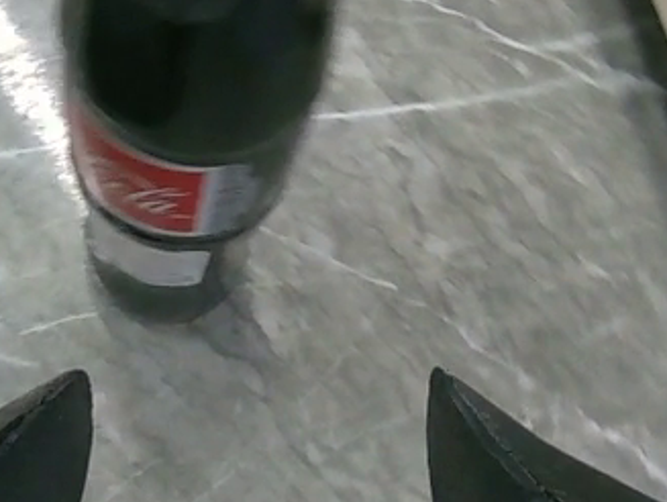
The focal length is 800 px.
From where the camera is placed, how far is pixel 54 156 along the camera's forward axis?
0.338 m

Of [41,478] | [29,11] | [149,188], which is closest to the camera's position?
[41,478]

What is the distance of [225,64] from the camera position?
0.153m

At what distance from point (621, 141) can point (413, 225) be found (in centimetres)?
12.1

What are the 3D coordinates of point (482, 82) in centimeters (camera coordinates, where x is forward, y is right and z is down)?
(40.0, 7.2, -8.1)

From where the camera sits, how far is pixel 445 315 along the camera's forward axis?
361 millimetres

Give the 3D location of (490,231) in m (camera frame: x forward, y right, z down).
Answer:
(0.378, 0.072, -0.008)

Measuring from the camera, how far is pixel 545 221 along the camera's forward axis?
0.386 metres

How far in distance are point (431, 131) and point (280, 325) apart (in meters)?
0.120

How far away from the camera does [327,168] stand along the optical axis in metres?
0.367

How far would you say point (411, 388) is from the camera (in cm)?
34.7

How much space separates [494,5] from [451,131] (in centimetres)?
7.6

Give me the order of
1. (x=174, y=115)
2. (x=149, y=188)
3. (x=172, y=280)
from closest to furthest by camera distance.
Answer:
(x=174, y=115) → (x=149, y=188) → (x=172, y=280)

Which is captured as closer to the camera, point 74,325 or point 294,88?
point 294,88

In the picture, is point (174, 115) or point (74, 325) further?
point (74, 325)

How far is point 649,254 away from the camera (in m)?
0.395

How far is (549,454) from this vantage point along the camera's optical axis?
4.01 inches

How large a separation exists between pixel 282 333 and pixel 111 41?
201mm

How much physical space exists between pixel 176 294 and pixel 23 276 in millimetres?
80

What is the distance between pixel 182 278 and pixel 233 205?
0.225 feet

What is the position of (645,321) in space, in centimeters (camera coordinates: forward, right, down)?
(38.4, 14.6, 3.3)

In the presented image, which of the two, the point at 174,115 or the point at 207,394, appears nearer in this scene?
the point at 174,115

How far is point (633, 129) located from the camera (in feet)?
1.356
